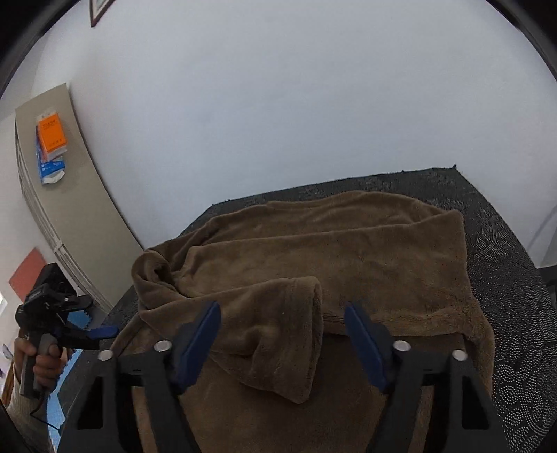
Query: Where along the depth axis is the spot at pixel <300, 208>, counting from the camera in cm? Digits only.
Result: 37.6
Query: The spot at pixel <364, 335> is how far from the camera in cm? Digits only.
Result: 8.3
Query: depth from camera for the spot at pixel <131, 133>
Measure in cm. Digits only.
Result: 60.0
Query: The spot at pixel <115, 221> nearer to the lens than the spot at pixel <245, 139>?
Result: no
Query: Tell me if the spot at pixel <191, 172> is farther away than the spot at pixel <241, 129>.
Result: yes
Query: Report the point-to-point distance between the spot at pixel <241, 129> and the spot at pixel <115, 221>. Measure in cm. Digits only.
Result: 85.6
